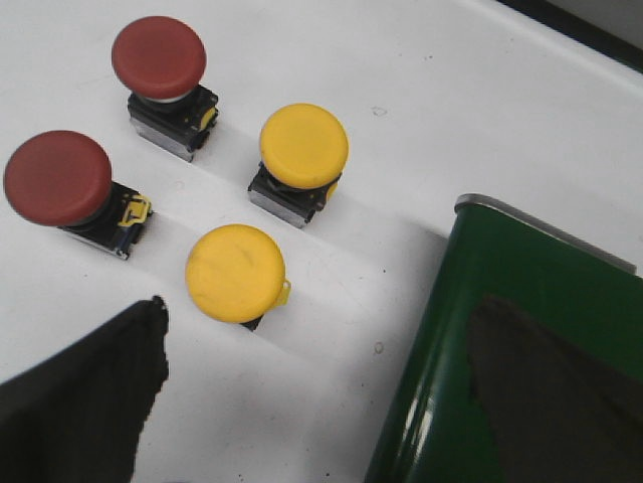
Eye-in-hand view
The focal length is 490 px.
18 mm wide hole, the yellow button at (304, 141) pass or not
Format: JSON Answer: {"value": false}
